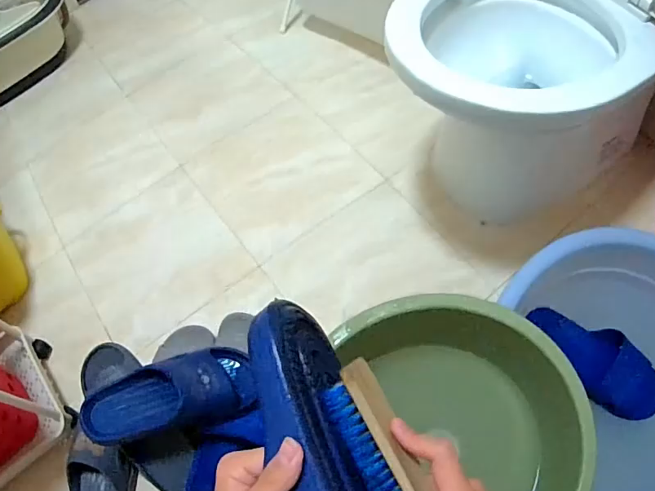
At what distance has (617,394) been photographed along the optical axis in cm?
61.8

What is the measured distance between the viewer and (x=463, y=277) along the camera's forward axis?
2.841 ft

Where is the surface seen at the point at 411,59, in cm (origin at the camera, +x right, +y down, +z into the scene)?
(10.3, -22.9, 58.2)

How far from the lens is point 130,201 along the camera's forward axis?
961 mm

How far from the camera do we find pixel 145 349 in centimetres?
79.1

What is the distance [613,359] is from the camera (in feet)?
2.138

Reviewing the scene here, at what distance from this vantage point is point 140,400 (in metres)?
0.594

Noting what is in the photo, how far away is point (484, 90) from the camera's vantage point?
21.63 inches

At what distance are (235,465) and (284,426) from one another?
4.5 centimetres

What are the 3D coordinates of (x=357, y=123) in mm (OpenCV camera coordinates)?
(62, -253, 1023)

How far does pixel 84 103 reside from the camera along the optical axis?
3.632ft

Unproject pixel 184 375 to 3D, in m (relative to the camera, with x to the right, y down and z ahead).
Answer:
(-0.184, 0.165, 0.611)

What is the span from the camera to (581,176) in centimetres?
95.9
